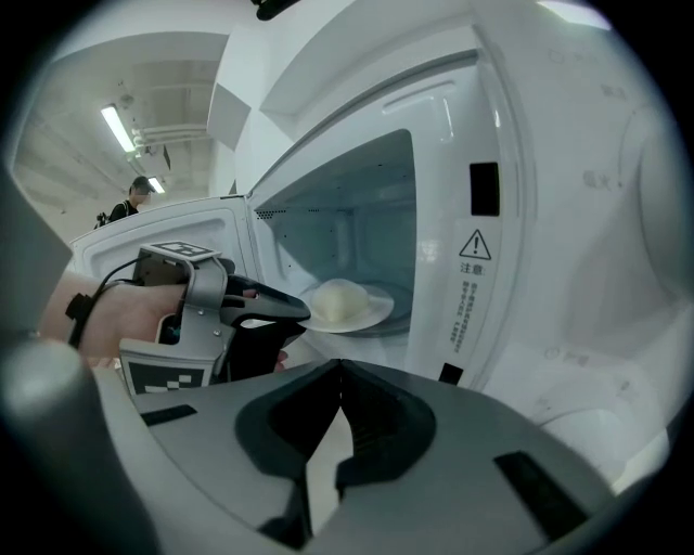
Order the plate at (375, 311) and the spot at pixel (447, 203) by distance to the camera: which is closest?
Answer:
The spot at pixel (447, 203)
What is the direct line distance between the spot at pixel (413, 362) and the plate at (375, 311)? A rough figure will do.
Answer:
10 cm
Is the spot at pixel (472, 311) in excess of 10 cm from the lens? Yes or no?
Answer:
No
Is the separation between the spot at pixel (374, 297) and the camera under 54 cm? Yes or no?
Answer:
Yes
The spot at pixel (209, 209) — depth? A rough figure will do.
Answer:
21 cm
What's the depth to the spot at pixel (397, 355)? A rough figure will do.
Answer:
15 cm
